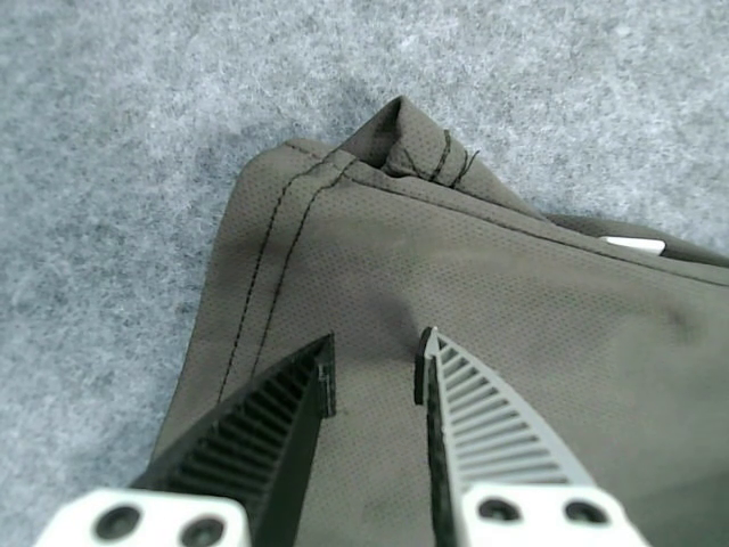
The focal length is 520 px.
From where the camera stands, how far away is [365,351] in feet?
0.459

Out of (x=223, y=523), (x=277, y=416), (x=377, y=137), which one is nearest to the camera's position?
(x=223, y=523)

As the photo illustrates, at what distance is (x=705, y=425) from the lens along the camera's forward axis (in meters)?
0.154

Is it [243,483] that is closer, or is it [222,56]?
[243,483]

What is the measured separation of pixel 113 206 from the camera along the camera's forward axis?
5.31 inches

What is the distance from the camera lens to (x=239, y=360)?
5.31 inches

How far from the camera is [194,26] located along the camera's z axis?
137 mm

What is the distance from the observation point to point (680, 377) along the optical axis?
0.153m

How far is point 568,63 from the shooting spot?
0.148 metres

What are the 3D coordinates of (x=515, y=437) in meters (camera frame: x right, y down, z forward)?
(0.028, 0.029, 0.090)

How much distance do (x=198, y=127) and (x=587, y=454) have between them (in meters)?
0.142

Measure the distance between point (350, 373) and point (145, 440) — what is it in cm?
5.7

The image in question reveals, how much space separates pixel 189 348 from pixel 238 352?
0.50 inches

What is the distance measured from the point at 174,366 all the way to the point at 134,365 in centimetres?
1.0

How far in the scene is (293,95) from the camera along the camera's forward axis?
0.459 ft

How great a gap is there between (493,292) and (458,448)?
6.4cm

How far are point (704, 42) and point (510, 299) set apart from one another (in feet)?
0.308

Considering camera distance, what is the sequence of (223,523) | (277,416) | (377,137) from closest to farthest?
(223,523) < (277,416) < (377,137)

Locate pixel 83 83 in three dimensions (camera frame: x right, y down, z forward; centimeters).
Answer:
(-7.0, -4.8, 13.5)

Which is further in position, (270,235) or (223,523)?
(270,235)

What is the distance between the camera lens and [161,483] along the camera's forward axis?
0.079 m

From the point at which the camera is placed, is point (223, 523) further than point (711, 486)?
No

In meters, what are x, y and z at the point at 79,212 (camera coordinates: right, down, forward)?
(-0.071, -0.015, 0.134)
